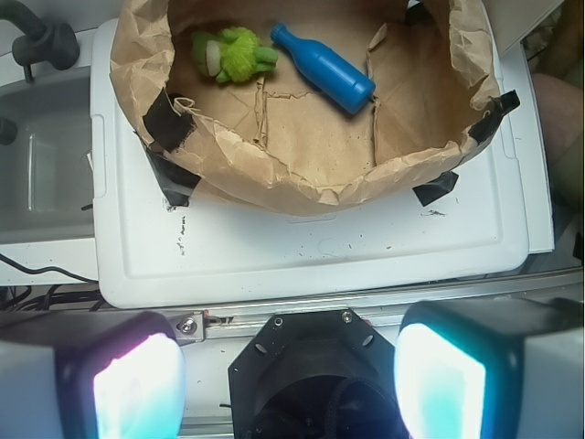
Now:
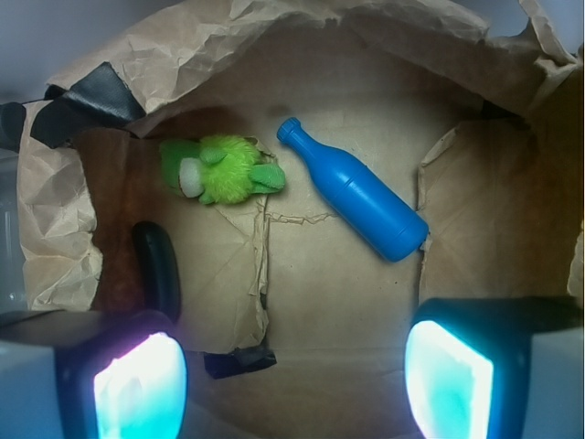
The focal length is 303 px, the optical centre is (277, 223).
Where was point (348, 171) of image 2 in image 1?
[319, 51]
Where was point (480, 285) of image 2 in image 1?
[417, 135]
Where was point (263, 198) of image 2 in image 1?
[262, 78]
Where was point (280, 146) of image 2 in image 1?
[273, 46]
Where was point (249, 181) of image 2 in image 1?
[253, 58]
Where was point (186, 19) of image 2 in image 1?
out of view
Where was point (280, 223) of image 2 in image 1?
[274, 98]
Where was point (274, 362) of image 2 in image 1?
hidden
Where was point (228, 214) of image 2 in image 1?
[236, 93]
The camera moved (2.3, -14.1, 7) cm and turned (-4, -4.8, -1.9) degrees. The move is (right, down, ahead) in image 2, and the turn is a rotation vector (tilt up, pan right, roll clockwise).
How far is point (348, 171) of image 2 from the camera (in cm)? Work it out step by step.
In image 1: (319, 51)
Lens distortion: small
With the camera's turn undone = (319, 51) rotated by (4, 4.8, 1.9) degrees = (354, 21)
Disparity in y = 21 - 171 = -150 px
Pixels from centre = 21 - 223 = -202 px
Depth = (focal length * move down - pixels from centre * move ahead) / disparity = (303 * (-14.1) - (-202) * 7) / (-150) = (-4272.3 - (-1414)) / (-150) = -2858.3 / (-150) = 19.1 cm
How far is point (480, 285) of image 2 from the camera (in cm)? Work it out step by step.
In image 1: (417, 135)
Lens distortion: too large to triangulate
Depth by eye: about 19.7 cm
